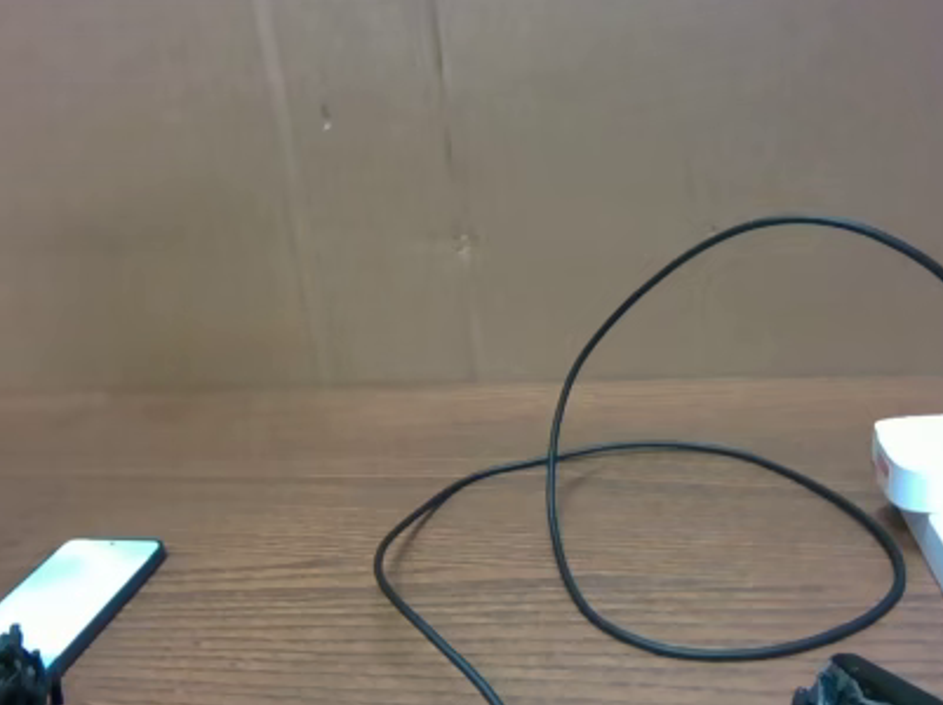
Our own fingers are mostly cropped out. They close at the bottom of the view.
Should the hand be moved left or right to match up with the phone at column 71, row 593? left
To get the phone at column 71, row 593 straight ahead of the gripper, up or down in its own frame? down
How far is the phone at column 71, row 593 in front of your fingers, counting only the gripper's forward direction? roughly 28.3 cm
